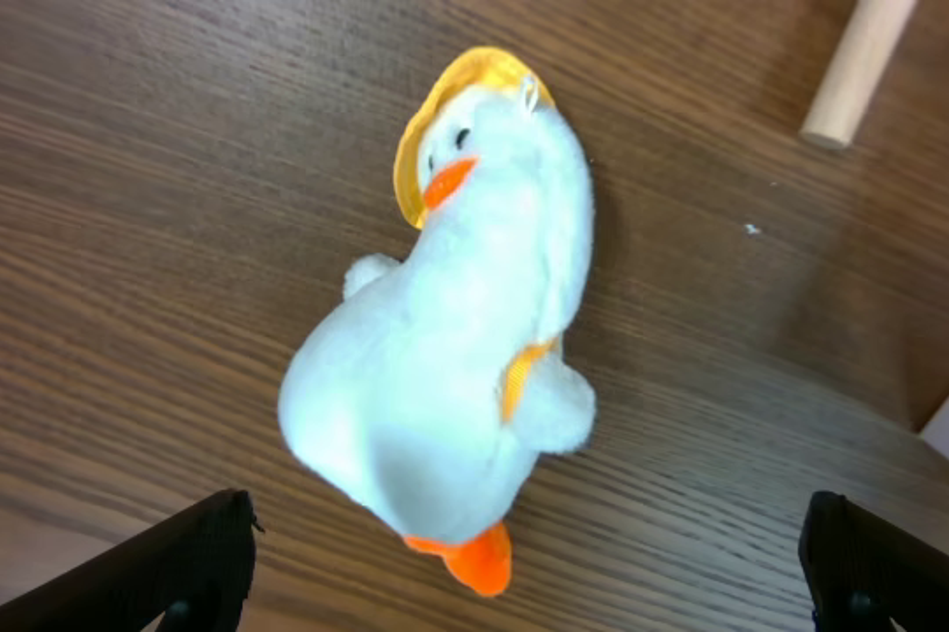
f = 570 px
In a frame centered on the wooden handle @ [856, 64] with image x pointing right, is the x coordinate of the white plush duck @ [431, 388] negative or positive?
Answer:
negative
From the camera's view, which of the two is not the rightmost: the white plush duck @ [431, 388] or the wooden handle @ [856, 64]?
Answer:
the white plush duck
